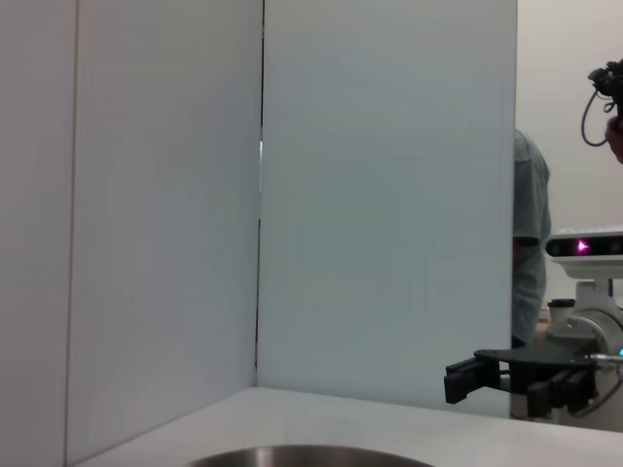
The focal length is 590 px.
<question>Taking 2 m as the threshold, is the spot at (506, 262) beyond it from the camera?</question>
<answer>No</answer>
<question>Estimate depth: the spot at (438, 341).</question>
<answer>The camera is 0.88 m from the spot at (438, 341).</answer>
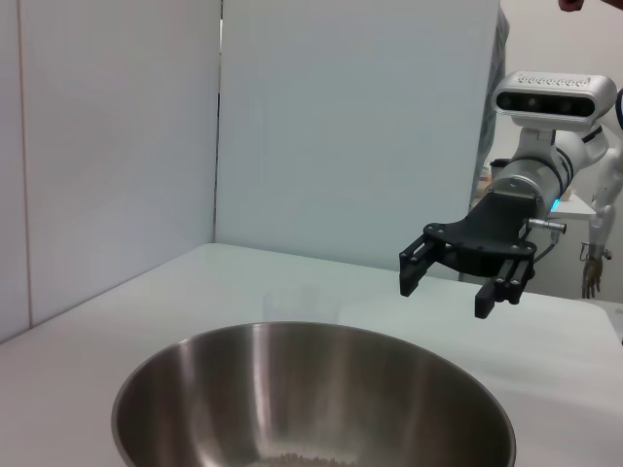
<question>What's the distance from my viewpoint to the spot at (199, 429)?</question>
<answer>The spot at (199, 429) sits about 0.39 m away.</answer>
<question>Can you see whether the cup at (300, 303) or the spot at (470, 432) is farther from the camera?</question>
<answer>It's the cup at (300, 303).</answer>
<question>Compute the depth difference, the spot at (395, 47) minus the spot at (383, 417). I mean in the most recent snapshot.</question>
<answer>The spot at (395, 47) sits 0.44 m further back.</answer>
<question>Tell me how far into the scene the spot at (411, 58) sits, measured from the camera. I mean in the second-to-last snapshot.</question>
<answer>Estimated at 0.92 m.</answer>
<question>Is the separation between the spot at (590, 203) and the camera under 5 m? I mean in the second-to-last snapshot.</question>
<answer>Yes</answer>
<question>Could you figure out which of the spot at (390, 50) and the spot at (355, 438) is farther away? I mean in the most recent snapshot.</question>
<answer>The spot at (390, 50), it's more distant.</answer>
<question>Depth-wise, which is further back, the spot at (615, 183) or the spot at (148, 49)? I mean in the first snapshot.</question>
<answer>The spot at (615, 183), by depth.</answer>
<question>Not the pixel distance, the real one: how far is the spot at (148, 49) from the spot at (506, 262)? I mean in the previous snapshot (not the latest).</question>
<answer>It comes to 0.57 m.</answer>
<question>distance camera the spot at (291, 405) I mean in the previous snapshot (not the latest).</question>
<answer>I'd estimate 0.87 m.</answer>
